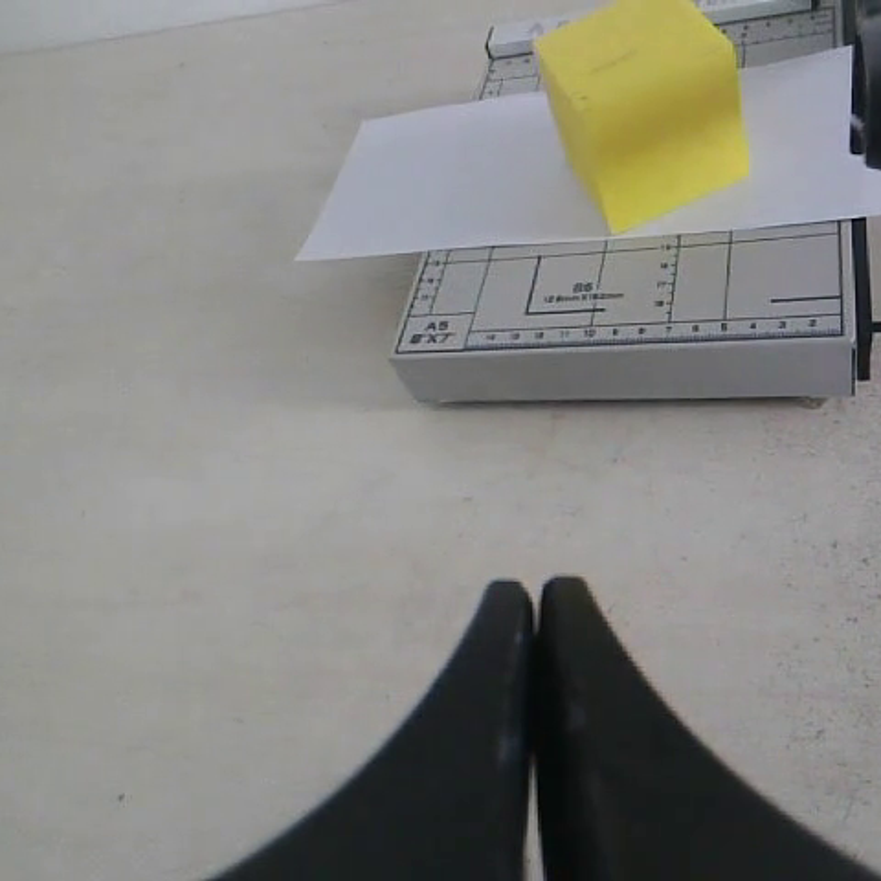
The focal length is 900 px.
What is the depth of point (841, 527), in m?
0.310
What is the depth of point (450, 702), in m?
0.085
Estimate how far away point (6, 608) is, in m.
0.390
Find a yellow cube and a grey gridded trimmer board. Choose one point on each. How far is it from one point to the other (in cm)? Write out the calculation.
Yellow cube: pixel (639, 74), depth ≈ 33.2 cm
Grey gridded trimmer board: pixel (716, 312), depth ≈ 33.2 cm
Gap in the image plane ≈ 9.2 cm
Depth gap = 33.2 − 33.2 = 0.0 cm
Total distance = √(gap in the image plane² + depth gap²) = √(9.2² + 0.0²) = 9.2 cm
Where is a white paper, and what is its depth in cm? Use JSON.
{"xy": [459, 175], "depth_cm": 42.5}
